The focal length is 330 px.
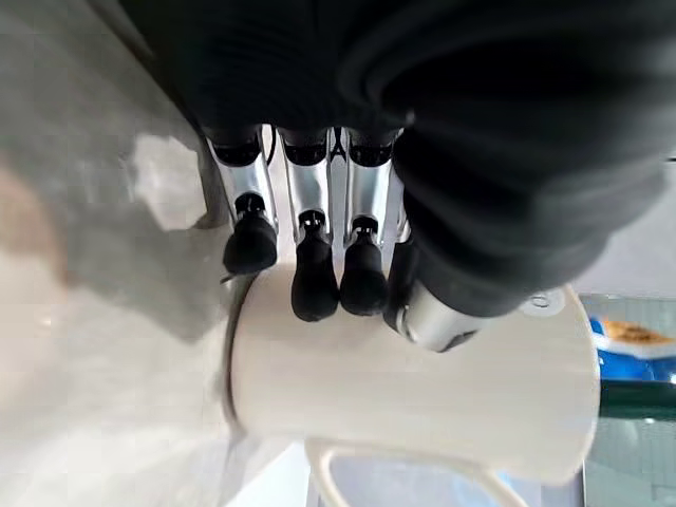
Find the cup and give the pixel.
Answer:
(424,390)

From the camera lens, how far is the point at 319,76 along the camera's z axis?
65 millimetres

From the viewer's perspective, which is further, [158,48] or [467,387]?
[467,387]

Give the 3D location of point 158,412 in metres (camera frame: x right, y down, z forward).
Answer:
(-0.062, 0.046, 0.112)

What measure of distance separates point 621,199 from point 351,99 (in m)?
0.052

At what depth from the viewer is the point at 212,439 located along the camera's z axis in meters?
0.150

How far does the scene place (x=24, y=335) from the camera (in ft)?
0.222

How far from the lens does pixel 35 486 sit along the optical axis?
0.240 ft

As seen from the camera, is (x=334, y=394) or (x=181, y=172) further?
(x=334, y=394)

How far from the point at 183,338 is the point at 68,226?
57mm

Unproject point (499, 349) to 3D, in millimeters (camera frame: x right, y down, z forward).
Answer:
(65, 31, 138)

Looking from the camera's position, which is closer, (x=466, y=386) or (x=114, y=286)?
(x=114, y=286)

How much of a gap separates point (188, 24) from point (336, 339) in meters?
0.118

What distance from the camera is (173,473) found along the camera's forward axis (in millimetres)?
125

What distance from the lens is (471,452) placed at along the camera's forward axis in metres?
0.133

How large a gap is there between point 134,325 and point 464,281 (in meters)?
0.091

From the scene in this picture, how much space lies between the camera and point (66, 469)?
0.265 feet

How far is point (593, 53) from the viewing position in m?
0.039
